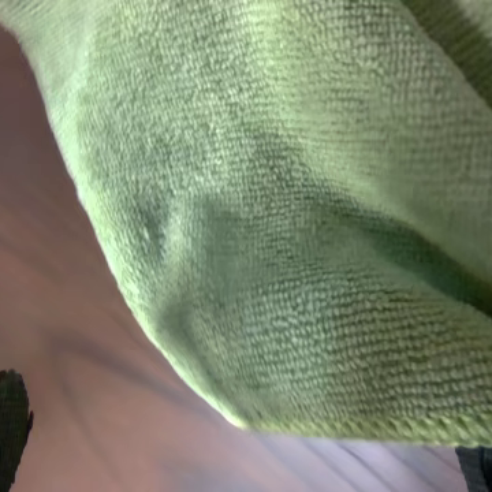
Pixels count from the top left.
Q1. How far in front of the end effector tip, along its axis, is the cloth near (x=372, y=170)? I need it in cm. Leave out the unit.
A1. 2.8

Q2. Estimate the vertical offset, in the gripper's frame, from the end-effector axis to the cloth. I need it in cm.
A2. up by 4.4

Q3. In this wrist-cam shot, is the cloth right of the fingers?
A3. Yes.

